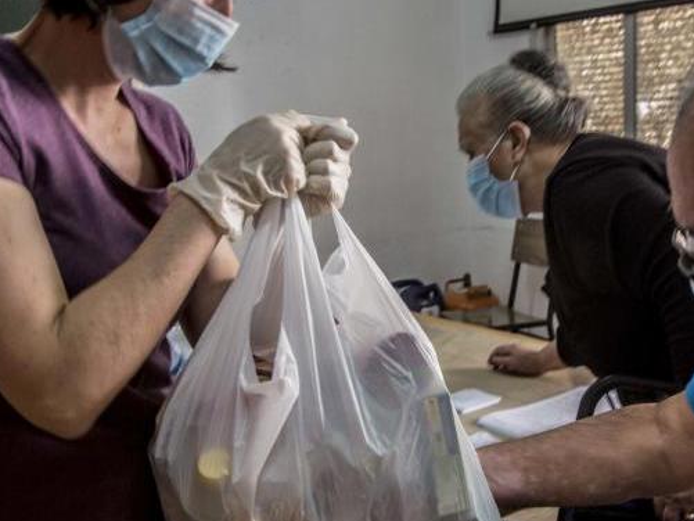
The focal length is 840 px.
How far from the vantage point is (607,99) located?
4005 mm

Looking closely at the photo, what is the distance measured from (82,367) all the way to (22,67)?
0.30 m

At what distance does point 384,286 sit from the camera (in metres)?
0.95

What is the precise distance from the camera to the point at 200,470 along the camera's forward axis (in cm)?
79

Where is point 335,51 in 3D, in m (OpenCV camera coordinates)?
(-0.04, -1.00, 4.18)

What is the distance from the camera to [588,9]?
390 cm

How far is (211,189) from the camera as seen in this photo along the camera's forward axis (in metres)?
0.82

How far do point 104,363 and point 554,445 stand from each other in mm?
681

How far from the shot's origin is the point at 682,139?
0.81m

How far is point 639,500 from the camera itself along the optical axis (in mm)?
1241

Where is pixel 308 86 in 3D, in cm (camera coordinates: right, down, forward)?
(-17, -82, 411)

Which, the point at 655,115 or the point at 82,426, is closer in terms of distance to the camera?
the point at 82,426

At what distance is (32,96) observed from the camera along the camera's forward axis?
82 cm

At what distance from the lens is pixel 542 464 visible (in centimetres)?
115

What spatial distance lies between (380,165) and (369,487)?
3605mm

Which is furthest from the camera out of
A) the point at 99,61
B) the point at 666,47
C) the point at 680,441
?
the point at 666,47

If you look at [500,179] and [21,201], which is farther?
[500,179]

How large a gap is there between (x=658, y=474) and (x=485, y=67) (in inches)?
141

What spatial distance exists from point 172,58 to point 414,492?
538 mm

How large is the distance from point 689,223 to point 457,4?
3.95 meters

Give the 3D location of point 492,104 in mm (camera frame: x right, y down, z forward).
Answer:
(349, -368, 1989)

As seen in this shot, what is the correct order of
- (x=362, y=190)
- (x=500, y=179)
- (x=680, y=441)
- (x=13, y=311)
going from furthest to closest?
1. (x=362, y=190)
2. (x=500, y=179)
3. (x=680, y=441)
4. (x=13, y=311)
